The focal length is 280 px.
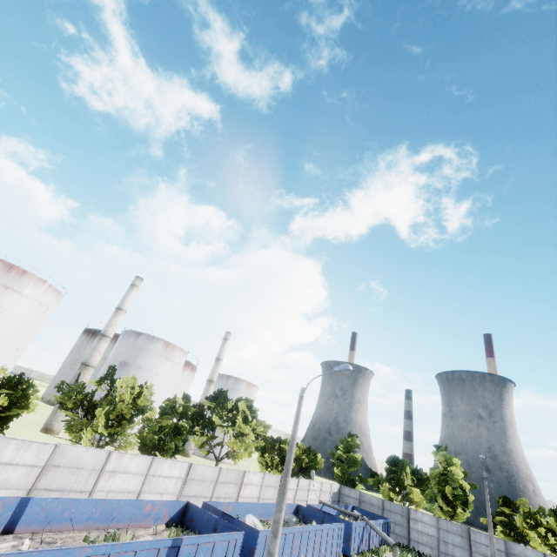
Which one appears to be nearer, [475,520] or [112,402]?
[112,402]

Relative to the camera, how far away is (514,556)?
2659 centimetres

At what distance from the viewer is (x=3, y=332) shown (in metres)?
34.0

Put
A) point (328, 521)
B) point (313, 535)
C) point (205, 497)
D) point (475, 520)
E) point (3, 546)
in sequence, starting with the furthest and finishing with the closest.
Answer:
point (475, 520), point (328, 521), point (205, 497), point (313, 535), point (3, 546)

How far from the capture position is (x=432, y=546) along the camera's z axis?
29.8 metres

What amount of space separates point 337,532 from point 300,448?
16.9m

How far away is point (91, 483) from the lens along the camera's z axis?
48.0ft

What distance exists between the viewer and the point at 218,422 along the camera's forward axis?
27219mm

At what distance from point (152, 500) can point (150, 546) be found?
17.1 feet

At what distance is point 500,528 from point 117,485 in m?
39.9

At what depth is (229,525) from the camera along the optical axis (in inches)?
554

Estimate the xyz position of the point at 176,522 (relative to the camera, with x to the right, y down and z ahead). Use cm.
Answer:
(-561, 1340, 1529)

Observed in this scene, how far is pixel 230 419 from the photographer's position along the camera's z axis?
25750 millimetres

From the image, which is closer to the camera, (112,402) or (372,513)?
(112,402)

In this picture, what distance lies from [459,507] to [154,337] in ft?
164

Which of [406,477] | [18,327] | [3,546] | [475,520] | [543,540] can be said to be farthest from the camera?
[475,520]

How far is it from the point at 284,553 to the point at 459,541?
25579mm

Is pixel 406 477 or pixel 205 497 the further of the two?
pixel 406 477

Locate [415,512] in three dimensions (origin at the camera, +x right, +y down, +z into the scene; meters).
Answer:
(15.71, 26.78, 31.92)

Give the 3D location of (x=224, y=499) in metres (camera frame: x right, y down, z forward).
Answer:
(-4.17, 16.97, 21.34)

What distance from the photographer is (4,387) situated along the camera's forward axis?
1512 centimetres

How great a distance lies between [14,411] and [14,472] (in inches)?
128

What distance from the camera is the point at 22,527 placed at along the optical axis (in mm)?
10406
